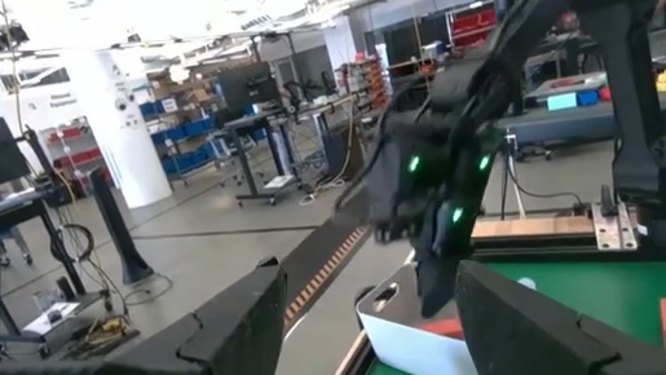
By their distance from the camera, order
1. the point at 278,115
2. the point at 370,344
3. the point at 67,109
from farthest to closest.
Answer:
the point at 67,109 → the point at 278,115 → the point at 370,344

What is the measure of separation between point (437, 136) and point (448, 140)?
0.034 feet

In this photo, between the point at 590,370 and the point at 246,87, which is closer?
the point at 590,370

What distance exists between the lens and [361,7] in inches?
218.15

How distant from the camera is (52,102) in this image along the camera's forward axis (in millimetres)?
4992

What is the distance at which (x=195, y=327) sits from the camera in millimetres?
67

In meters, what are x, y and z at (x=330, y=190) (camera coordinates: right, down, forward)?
(-0.026, 0.035, 4.298)

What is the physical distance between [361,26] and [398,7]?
21.15 inches

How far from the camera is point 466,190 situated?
0.41m

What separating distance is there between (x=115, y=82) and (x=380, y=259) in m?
4.08

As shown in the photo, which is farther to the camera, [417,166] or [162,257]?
[162,257]

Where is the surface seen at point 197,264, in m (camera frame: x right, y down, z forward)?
(-1.108, 0.629, 3.396)

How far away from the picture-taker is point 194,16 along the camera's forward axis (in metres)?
5.23

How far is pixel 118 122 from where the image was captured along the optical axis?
16.540 ft

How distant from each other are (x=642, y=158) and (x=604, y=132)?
41.2cm

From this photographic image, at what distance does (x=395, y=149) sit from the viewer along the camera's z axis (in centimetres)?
38.1

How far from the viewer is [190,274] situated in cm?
322.7

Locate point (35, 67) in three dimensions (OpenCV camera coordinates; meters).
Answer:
(-3.408, -1.370, 4.820)

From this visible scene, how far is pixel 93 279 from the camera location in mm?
3333

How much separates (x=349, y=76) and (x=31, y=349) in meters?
4.23

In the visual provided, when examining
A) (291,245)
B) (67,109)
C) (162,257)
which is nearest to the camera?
(291,245)

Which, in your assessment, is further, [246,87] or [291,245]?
[246,87]

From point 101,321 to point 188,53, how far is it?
3.78 meters
